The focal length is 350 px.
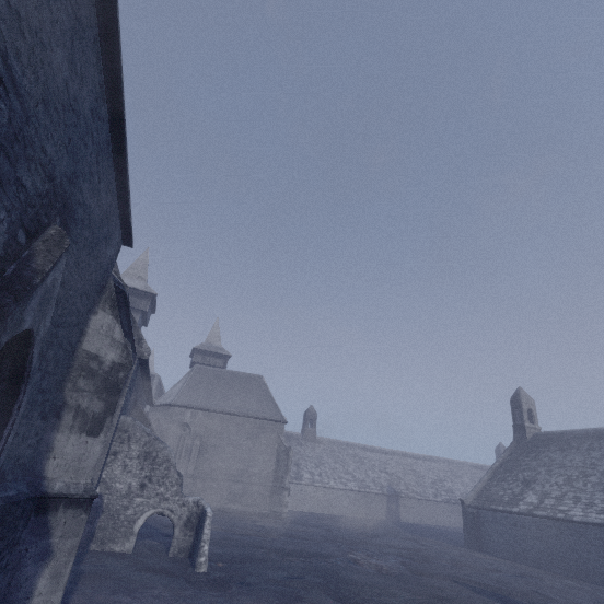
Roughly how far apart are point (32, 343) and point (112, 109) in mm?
3477

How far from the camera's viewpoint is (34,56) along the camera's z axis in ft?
10.3

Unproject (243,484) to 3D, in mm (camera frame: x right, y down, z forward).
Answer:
(-4800, 14972, 27885)

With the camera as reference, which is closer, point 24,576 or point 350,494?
point 24,576

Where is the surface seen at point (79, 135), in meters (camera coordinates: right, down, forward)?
(-2.77, -2.05, 4.42)

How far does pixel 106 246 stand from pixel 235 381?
93.9 feet

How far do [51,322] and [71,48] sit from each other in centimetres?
341

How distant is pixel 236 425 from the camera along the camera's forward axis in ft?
98.3

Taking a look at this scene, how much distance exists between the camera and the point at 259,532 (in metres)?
20.4

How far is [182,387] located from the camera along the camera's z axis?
31.6 metres

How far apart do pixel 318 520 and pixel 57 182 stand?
35.1 m

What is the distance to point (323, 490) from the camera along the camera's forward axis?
40.4 metres

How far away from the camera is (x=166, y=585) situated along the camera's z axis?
930 centimetres

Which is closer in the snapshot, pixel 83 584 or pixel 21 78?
pixel 21 78

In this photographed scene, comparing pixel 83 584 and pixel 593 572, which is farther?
pixel 593 572

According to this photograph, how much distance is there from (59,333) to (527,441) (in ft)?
114

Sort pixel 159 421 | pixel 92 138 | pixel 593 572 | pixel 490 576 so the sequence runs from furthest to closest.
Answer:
pixel 159 421
pixel 593 572
pixel 490 576
pixel 92 138

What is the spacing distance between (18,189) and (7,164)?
318 mm

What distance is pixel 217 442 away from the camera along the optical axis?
1143 inches

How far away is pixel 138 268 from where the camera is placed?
30.0m

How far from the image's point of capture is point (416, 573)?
48.3ft

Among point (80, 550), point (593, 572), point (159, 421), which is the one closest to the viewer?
point (80, 550)

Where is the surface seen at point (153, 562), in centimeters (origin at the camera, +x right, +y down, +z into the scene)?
(-498, 879, 1130)
